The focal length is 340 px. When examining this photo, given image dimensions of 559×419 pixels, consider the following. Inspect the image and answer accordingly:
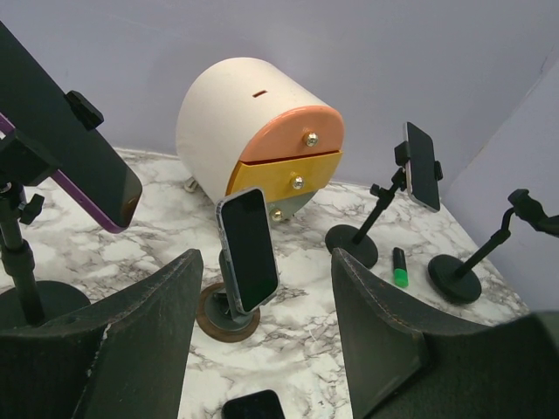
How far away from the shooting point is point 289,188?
556 millimetres

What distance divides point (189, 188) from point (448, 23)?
59.1 cm

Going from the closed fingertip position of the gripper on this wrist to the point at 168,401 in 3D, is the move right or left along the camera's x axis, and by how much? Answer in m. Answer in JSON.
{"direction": "left", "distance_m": 0.028}

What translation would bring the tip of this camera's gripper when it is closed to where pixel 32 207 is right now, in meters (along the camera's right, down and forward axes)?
(-0.177, -0.024, 0.099)

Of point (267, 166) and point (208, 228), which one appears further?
point (208, 228)

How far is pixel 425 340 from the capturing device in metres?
0.053

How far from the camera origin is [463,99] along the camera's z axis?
79.7cm

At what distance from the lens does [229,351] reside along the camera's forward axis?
1.461 feet

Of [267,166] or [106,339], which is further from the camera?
[267,166]

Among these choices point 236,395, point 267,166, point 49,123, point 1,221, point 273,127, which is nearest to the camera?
point 49,123

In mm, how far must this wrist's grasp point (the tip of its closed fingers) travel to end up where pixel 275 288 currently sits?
326

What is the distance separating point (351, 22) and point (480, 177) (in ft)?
1.914

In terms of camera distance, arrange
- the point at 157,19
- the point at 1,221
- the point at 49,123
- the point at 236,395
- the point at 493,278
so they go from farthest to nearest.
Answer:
1. the point at 493,278
2. the point at 157,19
3. the point at 236,395
4. the point at 1,221
5. the point at 49,123

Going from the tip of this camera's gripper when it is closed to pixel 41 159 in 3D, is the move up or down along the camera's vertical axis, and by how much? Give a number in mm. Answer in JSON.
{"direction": "up", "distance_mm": 48}

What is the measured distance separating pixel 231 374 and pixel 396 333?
409mm

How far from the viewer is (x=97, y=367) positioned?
2.50 inches

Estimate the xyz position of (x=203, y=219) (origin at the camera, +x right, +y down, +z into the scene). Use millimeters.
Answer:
(-141, 10, 607)

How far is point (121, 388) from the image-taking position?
0.240 feet

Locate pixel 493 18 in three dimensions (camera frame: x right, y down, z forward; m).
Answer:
(0.420, -0.387, 0.672)

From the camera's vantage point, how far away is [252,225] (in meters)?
0.420

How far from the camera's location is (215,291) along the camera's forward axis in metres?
0.494

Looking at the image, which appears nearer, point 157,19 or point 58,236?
point 58,236

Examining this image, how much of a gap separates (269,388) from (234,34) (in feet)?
1.807

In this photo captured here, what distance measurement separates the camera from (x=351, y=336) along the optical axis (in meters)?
0.106

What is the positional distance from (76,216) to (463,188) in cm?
96.0

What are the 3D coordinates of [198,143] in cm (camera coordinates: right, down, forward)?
(-12.8, -10.8, 52.4)

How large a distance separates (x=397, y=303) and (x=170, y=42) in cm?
60.9
